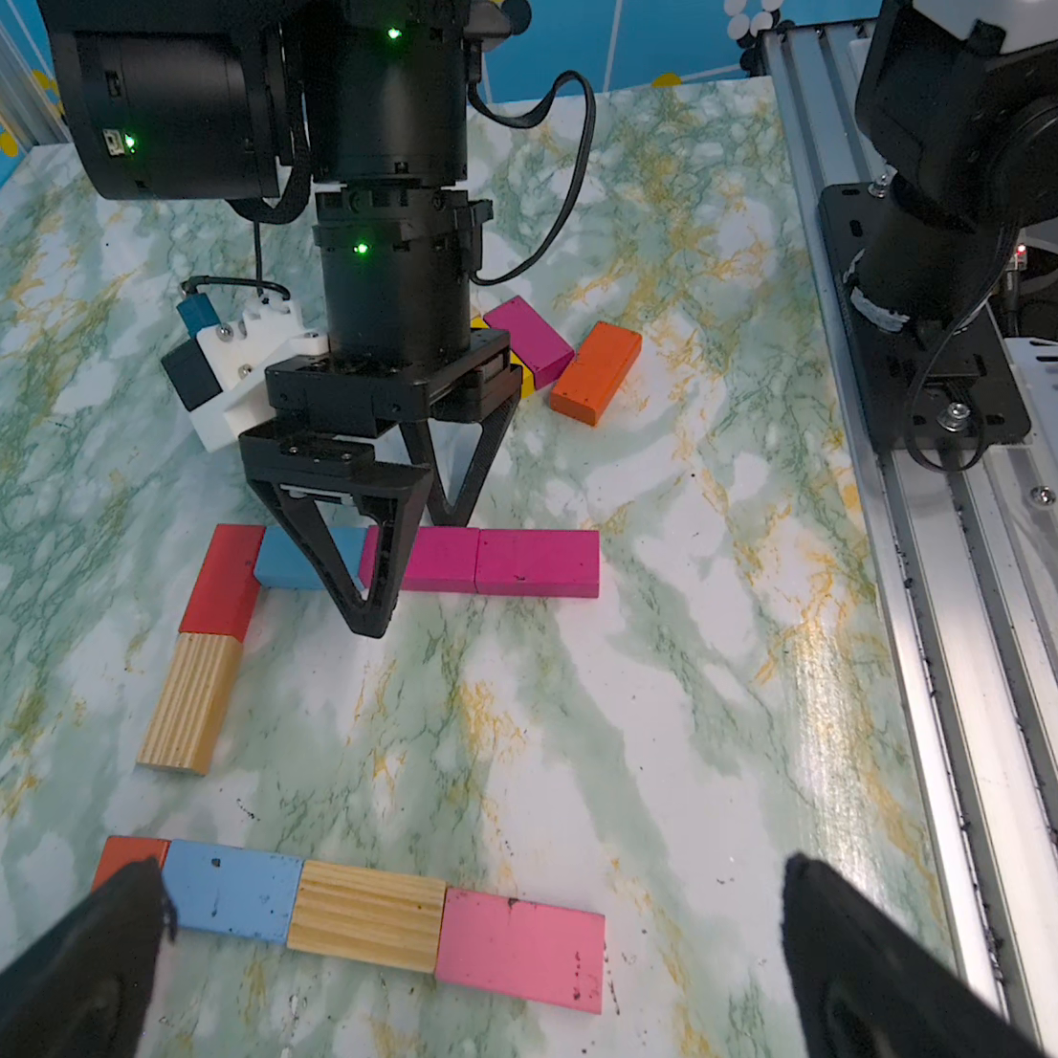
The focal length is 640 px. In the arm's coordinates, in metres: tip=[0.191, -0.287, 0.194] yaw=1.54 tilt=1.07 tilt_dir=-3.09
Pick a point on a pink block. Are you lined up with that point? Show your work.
Pink block: at (527, 951)
Going straight down, the gripper lands at: (535, 954)
Offset right in the image ≈ -0.002 m
Offset up in the image ≈ 0.002 m
Image right, in the arm's axes = (cos(yaw), sin(yaw)) = (cos(1.54), sin(1.54)) = (0.031, 1.000)
Image up, in the arm's axes = (-sin(yaw), cos(yaw)) = (-1.000, 0.031)
Move = offset right · image right + offset up · image up = -0.002 · (0.031, 1.000) + 0.002 · (-1.000, 0.031) = (-0.002, -0.002) m
Goal = tip + move = (0.191, -0.287) + (-0.002, -0.002) = (0.189, -0.289) m
Length of the move = √((-0.002)² + (-0.002)²) = 0.003 m
Lined up (within 0.02 m)? 0.003 < 0.02, so yes
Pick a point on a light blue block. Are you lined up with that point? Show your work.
Light blue block: at (233, 891)
Going straight down, the gripper lands at: (535, 954)
Offset right in the image ≈ -0.119 m
Offset up in the image ≈ 0.022 m
Image right, in the arm's axes = (cos(yaw), sin(yaw)) = (cos(1.54), sin(1.54)) = (0.031, 1.000)
Image up, in the arm's axes = (-sin(yaw), cos(yaw)) = (-1.000, 0.031)
Move = offset right · image right + offset up · image up = -0.119 · (0.031, 1.000) + 0.022 · (-1.000, 0.031) = (-0.026, -0.118) m
Goal = tip + move = (0.191, -0.287) + (-0.026, -0.118) = (0.165, -0.405) m
Length of the move = √((-0.026)² + (-0.118)²) = 0.121 m
Lined up (within 0.02 m)? 0.121 ≥ 0.02, so no
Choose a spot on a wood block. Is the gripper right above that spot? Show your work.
Wood block: at (591, 381)
Going straight down, the gripper lands at: (535, 954)
Offset right in the image ≈ 0.051 m
Offset up in the image ≈ 0.260 m
Image right, in the arm's axes = (cos(yaw), sin(yaw)) = (cos(1.54), sin(1.54)) = (0.031, 1.000)
Image up, in the arm's axes = (-sin(yaw), cos(yaw)) = (-1.000, 0.031)
Move = offset right · image right + offset up · image up = 0.051 · (0.031, 1.000) + 0.260 · (-1.000, 0.031) = (-0.258, 0.059) m
Goal = tip + move = (0.191, -0.287) + (-0.258, 0.059) = (-0.067, -0.228) m
Length of the move = √((-0.258)² + 0.059²) = 0.265 m
Lined up (within 0.02 m)? 0.265 ≥ 0.02, so no
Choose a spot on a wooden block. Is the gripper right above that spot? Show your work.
Wooden block: at (367, 914)
Going straight down, the gripper lands at: (535, 954)
Offset right in the image ≈ -0.063 m
Offset up in the image ≈ 0.013 m
Image right, in the arm's axes = (cos(yaw), sin(yaw)) = (cos(1.54), sin(1.54)) = (0.031, 1.000)
Image up, in the arm's axes = (-sin(yaw), cos(yaw)) = (-1.000, 0.031)
Move = offset right · image right + offset up · image up = -0.063 · (0.031, 1.000) + 0.013 · (-1.000, 0.031) = (-0.015, -0.063) m
Goal = tip + move = (0.191, -0.287) + (-0.015, -0.063) = (0.176, -0.350) m
Length of the move = √((-0.015)² + (-0.063)²) = 0.065 m
Lined up (within 0.02 m)? 0.065 ≥ 0.02, so no
